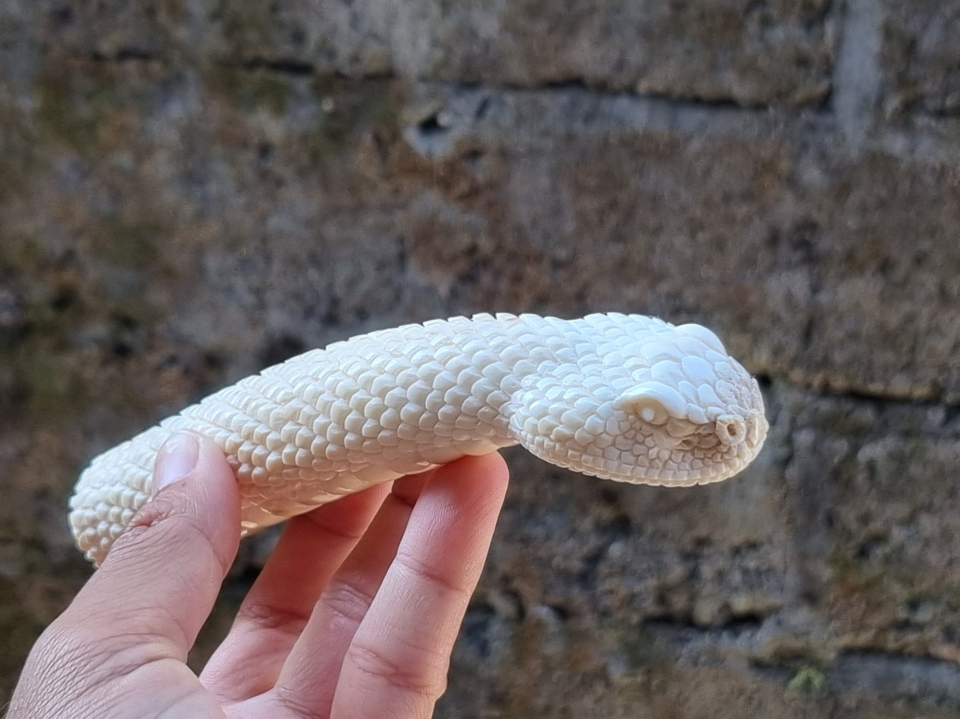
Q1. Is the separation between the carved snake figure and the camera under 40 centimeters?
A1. yes

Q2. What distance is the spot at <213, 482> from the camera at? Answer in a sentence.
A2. The range from the camera to the spot at <213, 482> is 23.9 centimeters.

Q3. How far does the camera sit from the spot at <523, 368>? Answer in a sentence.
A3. The scene depth at the spot at <523, 368> is 22.1 centimeters.

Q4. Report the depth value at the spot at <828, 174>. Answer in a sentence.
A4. The scene depth at the spot at <828, 174> is 31.5 centimeters.

